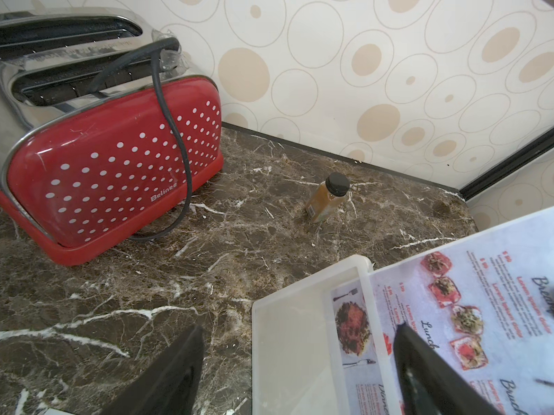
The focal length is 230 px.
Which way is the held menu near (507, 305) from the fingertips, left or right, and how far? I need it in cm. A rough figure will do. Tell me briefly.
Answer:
12 centimetres right.
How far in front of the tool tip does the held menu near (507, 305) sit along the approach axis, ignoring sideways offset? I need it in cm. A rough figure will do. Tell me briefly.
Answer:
3 centimetres from the fingertips.
